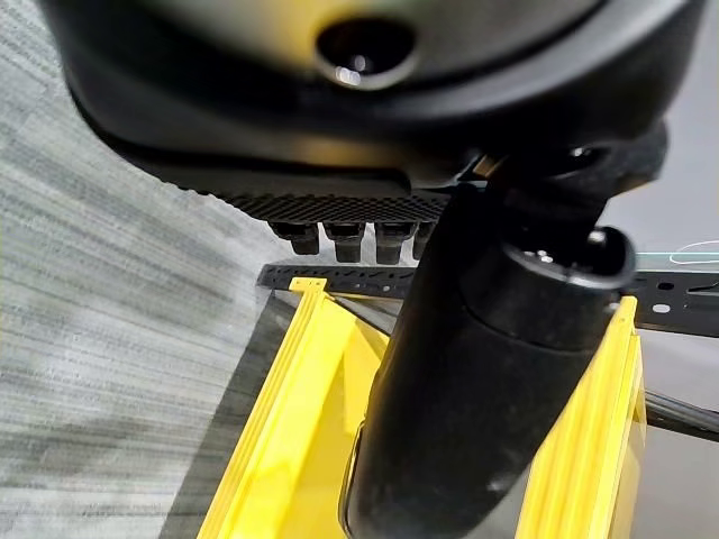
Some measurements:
Quick one: the point at [442, 377] nearer the lens than the point at [544, 480]? Reply YES or NO.
=> YES
Work out how far the point at [83, 378] is from the camera's viewpoint.
=> 19.1 inches
What's the camera's distance to the point at [114, 498]?
=> 20.4 inches
